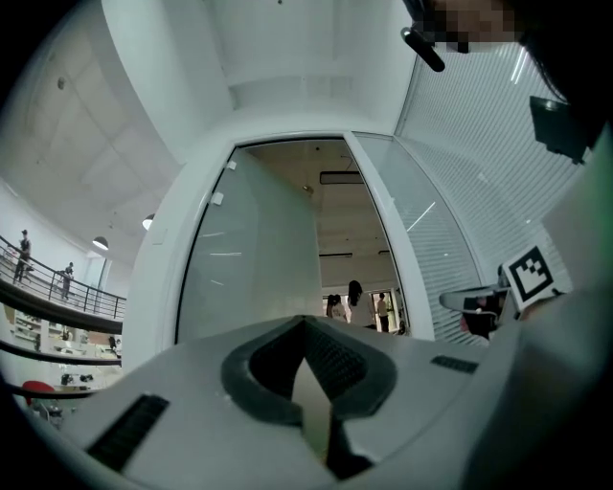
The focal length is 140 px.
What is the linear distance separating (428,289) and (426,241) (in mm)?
221

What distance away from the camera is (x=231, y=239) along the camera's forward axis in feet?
2.457

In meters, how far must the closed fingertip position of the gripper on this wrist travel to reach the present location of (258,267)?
0.771

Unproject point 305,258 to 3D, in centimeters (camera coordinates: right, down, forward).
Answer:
(-1.6, 12.0, 114.6)

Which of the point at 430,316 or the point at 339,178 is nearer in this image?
the point at 430,316

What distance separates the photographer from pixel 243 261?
762 millimetres

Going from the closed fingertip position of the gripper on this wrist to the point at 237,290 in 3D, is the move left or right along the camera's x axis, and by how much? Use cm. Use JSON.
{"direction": "left", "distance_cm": 36.5}

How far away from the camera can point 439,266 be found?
493 mm

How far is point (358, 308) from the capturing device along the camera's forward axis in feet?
7.843

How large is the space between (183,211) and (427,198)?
53.17 inches

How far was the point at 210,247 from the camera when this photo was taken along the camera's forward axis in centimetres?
64.7

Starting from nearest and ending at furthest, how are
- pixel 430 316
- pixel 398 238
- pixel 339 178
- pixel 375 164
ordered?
1. pixel 430 316
2. pixel 398 238
3. pixel 375 164
4. pixel 339 178

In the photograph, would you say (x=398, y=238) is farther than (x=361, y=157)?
No

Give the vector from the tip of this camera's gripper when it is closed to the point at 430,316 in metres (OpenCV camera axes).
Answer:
(0.425, 0.201, 0.273)

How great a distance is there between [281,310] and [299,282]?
0.248m

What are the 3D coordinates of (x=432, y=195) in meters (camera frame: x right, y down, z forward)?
(0.731, -0.282, 0.662)

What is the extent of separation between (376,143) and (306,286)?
1.238 meters

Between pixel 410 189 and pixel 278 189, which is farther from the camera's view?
pixel 278 189

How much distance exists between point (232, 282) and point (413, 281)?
80.3 centimetres

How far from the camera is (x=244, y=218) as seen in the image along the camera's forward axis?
857mm

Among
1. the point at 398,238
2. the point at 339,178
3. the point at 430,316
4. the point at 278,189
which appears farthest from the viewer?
the point at 339,178

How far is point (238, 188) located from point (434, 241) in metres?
1.177

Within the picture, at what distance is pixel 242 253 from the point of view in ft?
2.547

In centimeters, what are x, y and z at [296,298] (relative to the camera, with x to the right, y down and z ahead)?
(-7.2, 36.9, 94.2)

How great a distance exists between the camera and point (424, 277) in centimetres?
47.8

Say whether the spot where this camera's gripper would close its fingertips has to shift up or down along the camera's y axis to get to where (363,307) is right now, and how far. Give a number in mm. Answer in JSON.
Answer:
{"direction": "down", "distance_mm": 1106}

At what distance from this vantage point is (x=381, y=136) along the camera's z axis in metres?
0.984
